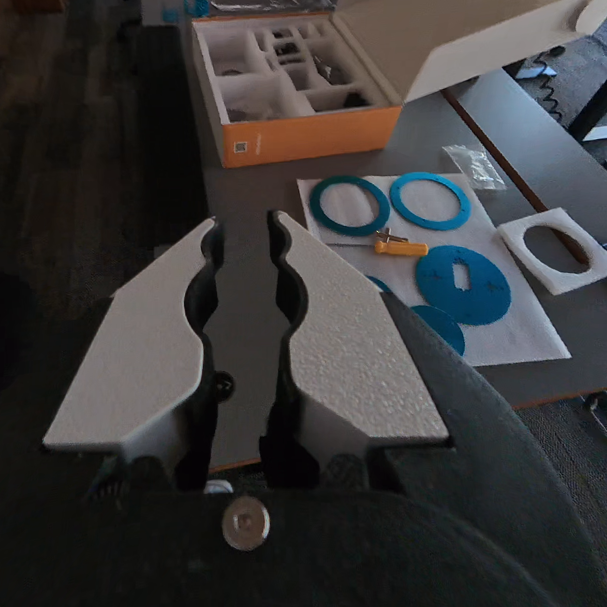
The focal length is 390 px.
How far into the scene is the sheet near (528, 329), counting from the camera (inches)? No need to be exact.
21 in
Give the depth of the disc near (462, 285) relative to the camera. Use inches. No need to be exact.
22 in
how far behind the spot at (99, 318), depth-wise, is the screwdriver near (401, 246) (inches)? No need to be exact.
18 in
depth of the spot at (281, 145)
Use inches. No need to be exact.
23 in
